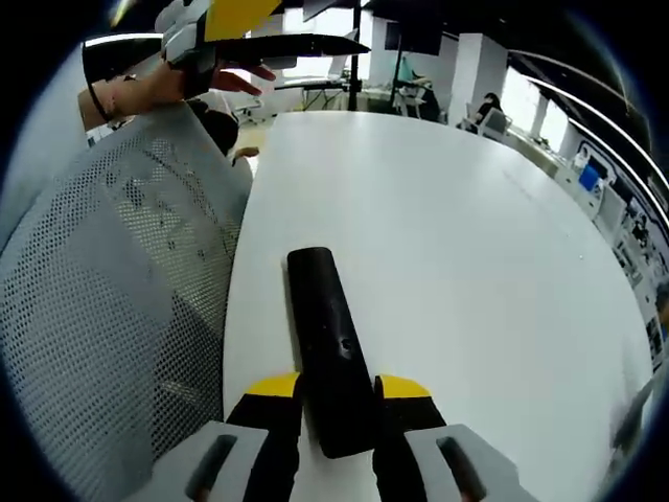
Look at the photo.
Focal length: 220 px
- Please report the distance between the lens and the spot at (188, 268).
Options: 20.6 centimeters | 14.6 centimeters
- 14.6 centimeters
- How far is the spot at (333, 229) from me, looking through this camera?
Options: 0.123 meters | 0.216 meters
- 0.216 meters
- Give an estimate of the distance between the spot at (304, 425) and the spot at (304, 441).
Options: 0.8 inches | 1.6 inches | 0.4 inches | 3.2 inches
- 0.4 inches
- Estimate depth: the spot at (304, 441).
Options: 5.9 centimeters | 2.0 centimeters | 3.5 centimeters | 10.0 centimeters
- 10.0 centimeters
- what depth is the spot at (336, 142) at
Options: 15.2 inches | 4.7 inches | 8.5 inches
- 15.2 inches
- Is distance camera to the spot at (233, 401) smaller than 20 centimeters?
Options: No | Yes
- Yes
